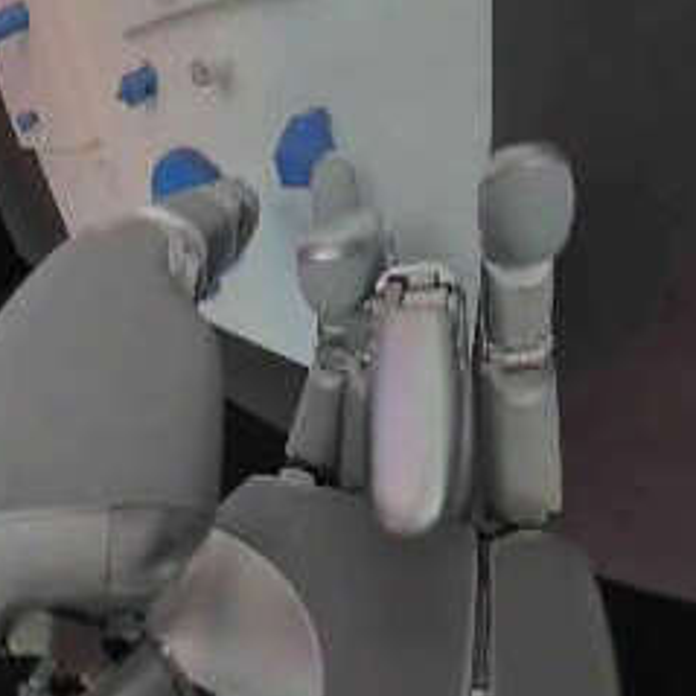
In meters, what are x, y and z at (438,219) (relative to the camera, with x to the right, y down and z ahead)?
(0.033, -0.036, 0.141)

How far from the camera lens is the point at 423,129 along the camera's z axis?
12.3 cm

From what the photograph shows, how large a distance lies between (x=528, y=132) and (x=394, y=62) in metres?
0.046

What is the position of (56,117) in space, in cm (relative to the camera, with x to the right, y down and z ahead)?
(-20.4, -12.6, 20.9)

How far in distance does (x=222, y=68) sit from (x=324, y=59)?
4.9cm

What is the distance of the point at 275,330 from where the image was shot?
0.738 ft

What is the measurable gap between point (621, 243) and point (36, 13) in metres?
0.320

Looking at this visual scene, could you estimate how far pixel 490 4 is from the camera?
0.092 metres

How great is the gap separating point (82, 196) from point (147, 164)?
124 millimetres

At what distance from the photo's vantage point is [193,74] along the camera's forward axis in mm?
130

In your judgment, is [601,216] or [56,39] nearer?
[601,216]

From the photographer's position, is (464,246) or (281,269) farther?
(281,269)

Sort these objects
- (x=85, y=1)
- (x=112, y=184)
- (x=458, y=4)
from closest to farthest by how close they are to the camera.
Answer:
1. (x=458, y=4)
2. (x=85, y=1)
3. (x=112, y=184)

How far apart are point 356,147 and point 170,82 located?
9.9 cm

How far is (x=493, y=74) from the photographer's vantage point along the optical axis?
0.105 meters

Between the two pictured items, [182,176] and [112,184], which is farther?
[112,184]

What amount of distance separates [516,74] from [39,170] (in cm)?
41.4

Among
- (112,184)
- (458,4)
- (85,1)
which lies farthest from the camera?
(112,184)

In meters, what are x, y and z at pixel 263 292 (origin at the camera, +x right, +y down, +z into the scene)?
(-0.046, -0.024, 0.213)

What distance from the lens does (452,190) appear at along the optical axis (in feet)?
0.431

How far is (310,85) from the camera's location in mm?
130

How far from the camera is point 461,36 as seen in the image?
10.0cm

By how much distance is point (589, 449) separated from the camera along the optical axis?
7.05 inches
